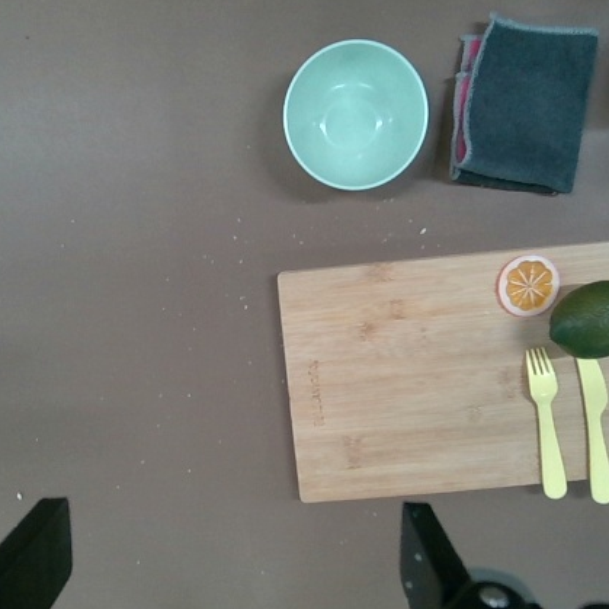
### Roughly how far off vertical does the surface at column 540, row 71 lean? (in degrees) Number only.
87

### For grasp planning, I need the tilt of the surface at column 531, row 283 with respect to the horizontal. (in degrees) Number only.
1

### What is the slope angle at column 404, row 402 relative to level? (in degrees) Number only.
1

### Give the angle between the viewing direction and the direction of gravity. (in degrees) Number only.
10

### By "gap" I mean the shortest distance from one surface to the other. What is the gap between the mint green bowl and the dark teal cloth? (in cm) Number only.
3

